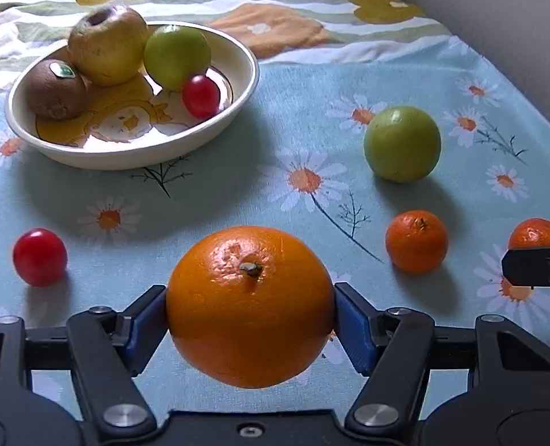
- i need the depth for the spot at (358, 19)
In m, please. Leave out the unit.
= 0.904
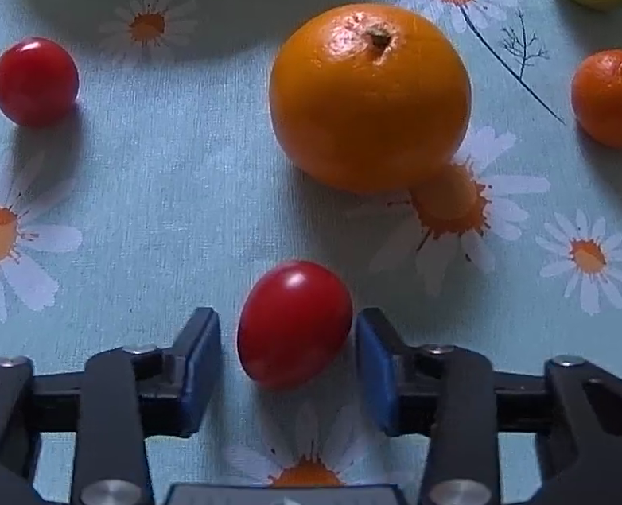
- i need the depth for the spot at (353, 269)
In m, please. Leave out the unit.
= 0.178
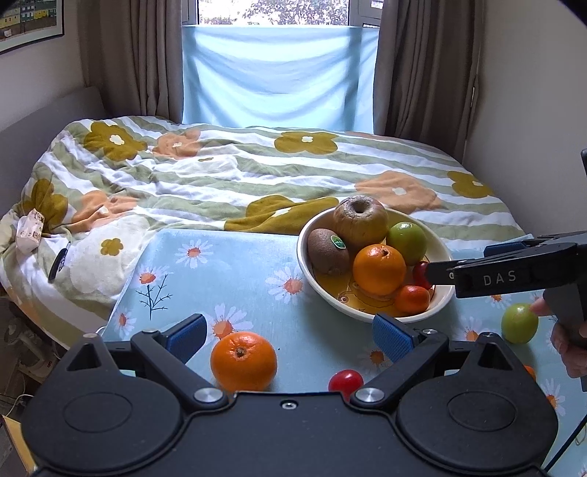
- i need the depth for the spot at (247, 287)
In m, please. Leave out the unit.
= 0.313
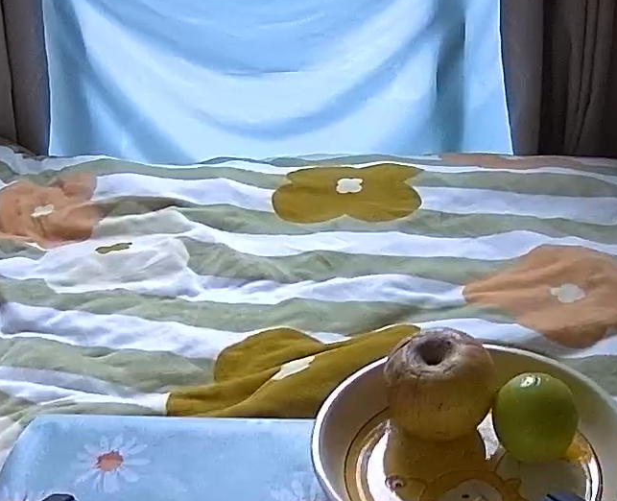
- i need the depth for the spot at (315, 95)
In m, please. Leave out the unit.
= 1.685
